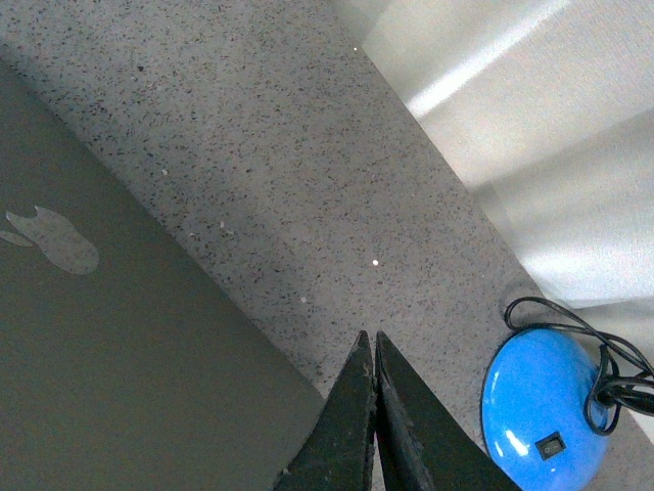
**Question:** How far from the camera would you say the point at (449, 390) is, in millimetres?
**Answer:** 310 mm

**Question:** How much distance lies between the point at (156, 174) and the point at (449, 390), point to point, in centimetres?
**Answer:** 25.9 cm

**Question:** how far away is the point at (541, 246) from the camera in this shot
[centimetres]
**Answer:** 35.0 cm

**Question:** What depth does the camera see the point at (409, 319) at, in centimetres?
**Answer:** 30.6 cm

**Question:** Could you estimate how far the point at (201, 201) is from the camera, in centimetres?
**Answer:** 26.0 cm

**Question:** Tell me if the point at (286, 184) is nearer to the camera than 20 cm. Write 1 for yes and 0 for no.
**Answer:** 0

